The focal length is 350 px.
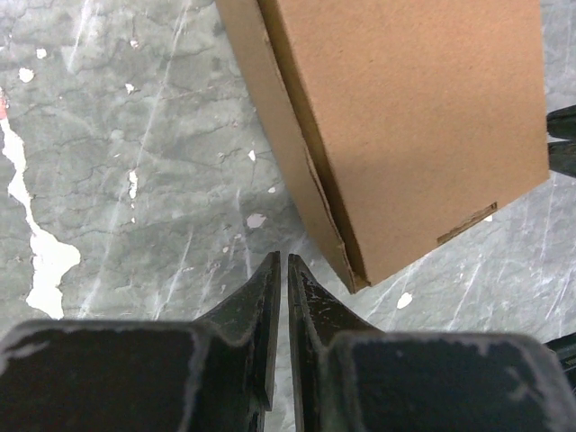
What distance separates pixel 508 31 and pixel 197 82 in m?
0.108

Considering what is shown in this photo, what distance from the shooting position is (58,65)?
116 millimetres

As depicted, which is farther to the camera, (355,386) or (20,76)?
(20,76)

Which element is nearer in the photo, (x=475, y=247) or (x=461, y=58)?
(x=461, y=58)

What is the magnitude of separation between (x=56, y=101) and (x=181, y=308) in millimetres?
94

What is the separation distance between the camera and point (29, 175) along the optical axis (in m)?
0.122

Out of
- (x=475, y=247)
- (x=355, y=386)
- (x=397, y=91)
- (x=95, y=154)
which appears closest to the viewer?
(x=355, y=386)

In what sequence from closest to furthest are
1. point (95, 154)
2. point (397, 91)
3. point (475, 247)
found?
point (397, 91), point (95, 154), point (475, 247)

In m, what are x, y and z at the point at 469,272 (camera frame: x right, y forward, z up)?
(0.114, 0.220, -0.034)

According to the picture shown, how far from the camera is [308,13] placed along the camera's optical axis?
9.0 cm

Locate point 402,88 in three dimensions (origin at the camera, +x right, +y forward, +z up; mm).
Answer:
(35, 105, 39)

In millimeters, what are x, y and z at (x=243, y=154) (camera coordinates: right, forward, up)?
(-18, 147, 27)

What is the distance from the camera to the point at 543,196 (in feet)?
0.742

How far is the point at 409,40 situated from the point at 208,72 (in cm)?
7.3

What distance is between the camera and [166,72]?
0.128m

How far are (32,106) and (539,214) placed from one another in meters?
0.278

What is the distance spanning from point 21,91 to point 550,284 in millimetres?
329

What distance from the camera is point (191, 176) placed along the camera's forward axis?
0.466 ft

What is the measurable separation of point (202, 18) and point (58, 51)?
5.0 cm

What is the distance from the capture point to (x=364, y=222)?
11.4 cm

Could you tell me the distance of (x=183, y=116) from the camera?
13.5 centimetres

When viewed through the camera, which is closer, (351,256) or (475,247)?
(351,256)

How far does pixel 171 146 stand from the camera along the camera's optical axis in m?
0.136
